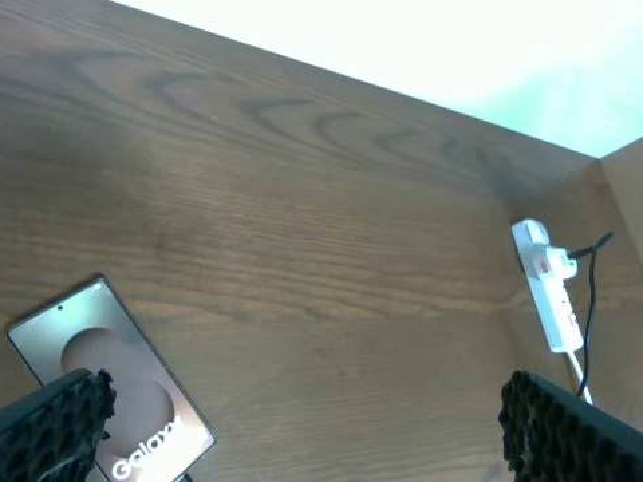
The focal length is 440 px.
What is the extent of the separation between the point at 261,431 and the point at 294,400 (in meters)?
0.04

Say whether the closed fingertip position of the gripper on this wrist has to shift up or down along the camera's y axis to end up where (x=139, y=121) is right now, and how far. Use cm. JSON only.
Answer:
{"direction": "up", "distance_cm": 15.3}

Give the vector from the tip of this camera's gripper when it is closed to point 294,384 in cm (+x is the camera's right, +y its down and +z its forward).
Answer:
(-2.2, 10.3, 31.6)

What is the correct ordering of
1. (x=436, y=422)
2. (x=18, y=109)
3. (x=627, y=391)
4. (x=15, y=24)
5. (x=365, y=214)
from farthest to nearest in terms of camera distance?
(x=627, y=391) → (x=365, y=214) → (x=436, y=422) → (x=15, y=24) → (x=18, y=109)

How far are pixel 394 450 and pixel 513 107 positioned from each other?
628 millimetres

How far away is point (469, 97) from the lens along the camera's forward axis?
73.4 centimetres

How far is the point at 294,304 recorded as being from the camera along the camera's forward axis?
0.44 meters

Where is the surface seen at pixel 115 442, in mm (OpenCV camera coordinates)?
(-150, 147, 310)

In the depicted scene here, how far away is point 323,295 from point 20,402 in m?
0.40

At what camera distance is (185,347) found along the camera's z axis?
1.212ft

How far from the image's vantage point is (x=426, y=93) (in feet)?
2.31

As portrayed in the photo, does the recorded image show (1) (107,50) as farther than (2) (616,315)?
No

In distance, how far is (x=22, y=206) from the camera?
340mm

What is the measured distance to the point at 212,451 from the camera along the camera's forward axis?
351mm

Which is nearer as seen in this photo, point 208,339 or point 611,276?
point 208,339

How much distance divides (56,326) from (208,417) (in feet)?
0.46

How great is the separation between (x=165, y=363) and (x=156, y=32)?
1.180 feet

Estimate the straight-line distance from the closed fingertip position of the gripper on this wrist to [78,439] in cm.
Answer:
4.8

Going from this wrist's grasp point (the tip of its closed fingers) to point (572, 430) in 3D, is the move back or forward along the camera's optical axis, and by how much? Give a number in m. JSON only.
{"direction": "back", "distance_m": 0.017}

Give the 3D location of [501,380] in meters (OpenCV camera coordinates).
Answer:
(0.234, 0.182, 0.572)

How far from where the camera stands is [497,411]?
546mm

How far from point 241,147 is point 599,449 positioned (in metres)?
0.45

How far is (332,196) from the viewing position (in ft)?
1.74

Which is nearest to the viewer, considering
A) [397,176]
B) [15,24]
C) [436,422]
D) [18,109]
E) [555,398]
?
[555,398]

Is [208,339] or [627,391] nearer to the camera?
[208,339]

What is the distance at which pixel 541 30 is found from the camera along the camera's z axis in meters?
0.61

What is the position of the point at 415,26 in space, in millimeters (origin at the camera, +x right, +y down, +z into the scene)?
(123, -281, 570)
